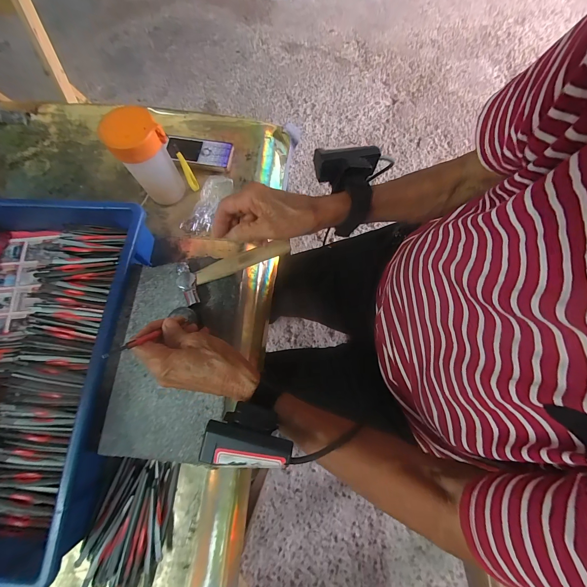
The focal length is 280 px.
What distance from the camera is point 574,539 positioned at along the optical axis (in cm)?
14.1

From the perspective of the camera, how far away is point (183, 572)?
31.3 centimetres

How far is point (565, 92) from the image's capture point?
170 mm

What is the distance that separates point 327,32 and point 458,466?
1865 millimetres

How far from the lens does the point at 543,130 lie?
188mm

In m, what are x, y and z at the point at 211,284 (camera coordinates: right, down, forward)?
(-0.107, -0.012, 0.365)

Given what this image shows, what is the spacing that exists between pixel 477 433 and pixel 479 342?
0.240ft

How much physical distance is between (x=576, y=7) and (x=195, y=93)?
1.993m

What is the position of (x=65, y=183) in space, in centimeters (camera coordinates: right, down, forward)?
(-39.3, -19.0, 47.9)

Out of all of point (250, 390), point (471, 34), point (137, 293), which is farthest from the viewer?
point (471, 34)

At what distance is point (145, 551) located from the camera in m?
0.307

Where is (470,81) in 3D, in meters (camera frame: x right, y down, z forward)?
(0.811, -0.969, 1.271)

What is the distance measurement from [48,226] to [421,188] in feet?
1.773

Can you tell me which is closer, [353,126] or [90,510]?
[90,510]

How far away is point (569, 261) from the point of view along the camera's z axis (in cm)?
15.9

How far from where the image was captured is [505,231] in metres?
0.201

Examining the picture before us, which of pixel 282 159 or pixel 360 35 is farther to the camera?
pixel 360 35

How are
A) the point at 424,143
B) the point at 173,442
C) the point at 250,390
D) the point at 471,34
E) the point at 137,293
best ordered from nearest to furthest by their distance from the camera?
the point at 250,390 → the point at 173,442 → the point at 137,293 → the point at 424,143 → the point at 471,34

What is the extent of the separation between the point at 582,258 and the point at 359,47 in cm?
170.3

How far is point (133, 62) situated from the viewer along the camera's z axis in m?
1.322

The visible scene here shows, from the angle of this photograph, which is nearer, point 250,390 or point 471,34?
point 250,390

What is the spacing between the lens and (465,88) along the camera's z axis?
4.134 ft

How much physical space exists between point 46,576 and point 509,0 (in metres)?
2.498
